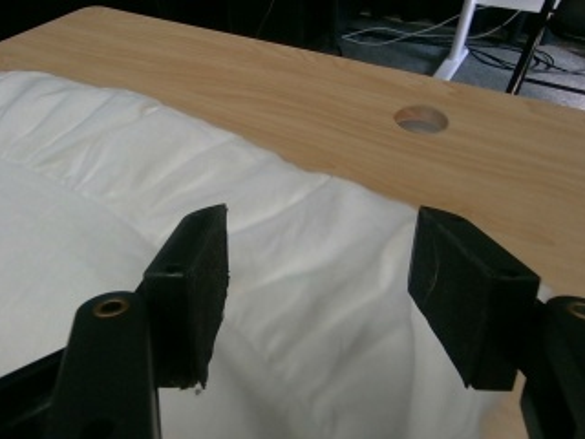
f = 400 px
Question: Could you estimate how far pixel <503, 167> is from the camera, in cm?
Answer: 32.6

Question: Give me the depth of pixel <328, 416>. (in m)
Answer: 0.186

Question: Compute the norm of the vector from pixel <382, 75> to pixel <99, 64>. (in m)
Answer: 0.333

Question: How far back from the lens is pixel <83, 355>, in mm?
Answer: 58

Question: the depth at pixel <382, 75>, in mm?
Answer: 437

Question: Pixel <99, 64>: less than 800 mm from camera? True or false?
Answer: True

